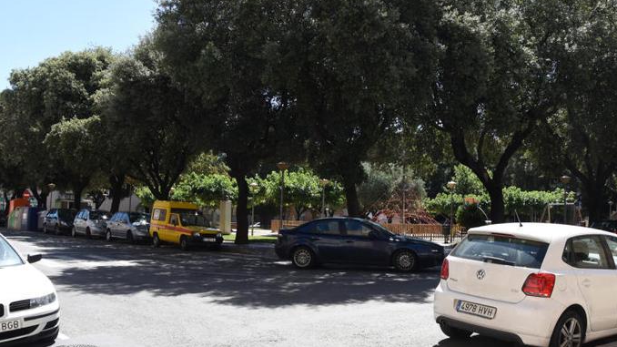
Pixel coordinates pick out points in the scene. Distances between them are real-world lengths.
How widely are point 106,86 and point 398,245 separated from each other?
23879 millimetres

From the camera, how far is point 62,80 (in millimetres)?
35675

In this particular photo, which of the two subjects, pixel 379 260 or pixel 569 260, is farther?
pixel 379 260

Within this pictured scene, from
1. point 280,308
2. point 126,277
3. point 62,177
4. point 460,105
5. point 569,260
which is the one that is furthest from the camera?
point 62,177

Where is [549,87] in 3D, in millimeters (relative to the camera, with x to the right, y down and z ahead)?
(8271, -2942, 20083)

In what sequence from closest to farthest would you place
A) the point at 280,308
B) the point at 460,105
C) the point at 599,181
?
the point at 280,308
the point at 460,105
the point at 599,181

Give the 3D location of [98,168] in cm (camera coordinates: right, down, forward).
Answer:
(-1145, -30, 3331)

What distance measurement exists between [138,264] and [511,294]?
13814mm

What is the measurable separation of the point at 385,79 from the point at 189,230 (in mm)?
12073

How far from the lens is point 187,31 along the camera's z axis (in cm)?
1973

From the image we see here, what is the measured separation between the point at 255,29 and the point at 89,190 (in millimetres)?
39634

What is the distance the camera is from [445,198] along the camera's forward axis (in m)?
49.1

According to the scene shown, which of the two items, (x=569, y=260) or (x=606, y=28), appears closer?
(x=569, y=260)

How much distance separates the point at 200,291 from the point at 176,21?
1124 cm

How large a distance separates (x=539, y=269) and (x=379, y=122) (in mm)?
15217

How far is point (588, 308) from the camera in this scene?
22.6 feet

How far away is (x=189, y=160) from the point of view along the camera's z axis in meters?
34.4

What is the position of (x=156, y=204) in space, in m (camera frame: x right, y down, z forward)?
(-6.76, 1.39, 27.10)

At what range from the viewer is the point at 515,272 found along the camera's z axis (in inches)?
263

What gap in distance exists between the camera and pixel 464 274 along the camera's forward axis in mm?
7187

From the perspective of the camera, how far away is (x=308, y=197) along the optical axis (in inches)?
1868

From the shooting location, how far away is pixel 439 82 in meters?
18.9

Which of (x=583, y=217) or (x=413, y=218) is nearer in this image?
(x=413, y=218)
